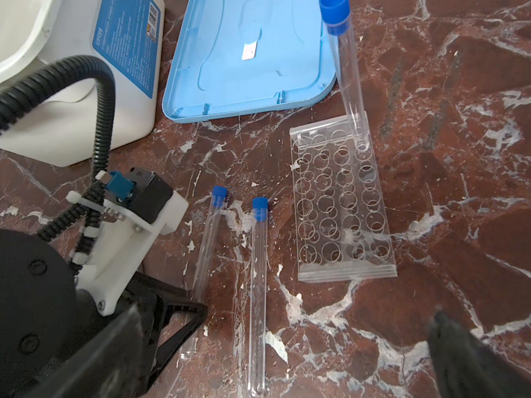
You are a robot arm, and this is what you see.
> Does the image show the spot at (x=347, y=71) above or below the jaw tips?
In the image, the spot at (x=347, y=71) is above the jaw tips.
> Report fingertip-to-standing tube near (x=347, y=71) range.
It's 14.8 cm.
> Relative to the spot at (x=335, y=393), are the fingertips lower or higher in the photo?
The fingertips are higher in the photo.
